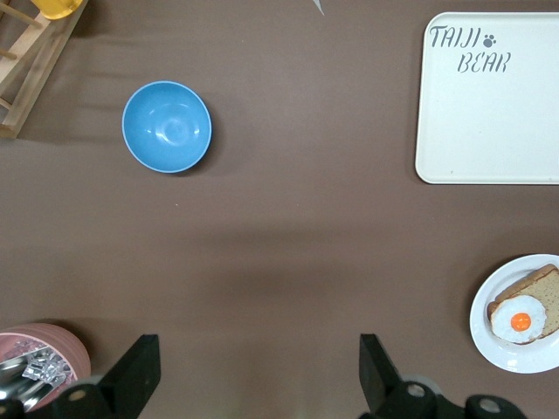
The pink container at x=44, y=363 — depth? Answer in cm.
About 59.5 cm.
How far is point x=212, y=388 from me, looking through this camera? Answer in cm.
About 63.8 cm.
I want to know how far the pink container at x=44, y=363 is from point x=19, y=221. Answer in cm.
About 25.6 cm.
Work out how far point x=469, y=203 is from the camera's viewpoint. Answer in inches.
About 22.7 in.
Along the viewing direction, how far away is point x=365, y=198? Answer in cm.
About 57.5 cm.
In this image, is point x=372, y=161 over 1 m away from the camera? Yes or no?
No.
